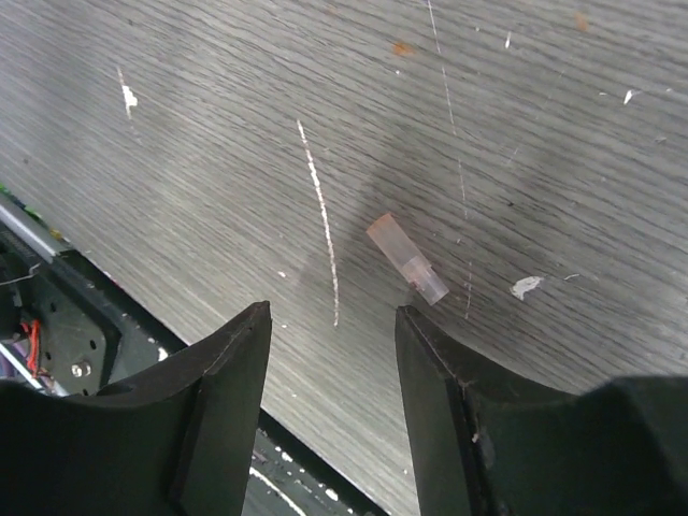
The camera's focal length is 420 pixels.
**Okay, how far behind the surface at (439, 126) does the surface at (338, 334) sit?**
3.7 centimetres.

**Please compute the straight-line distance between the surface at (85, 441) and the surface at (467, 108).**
12.3 centimetres.

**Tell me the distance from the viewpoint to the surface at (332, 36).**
14.2 centimetres.

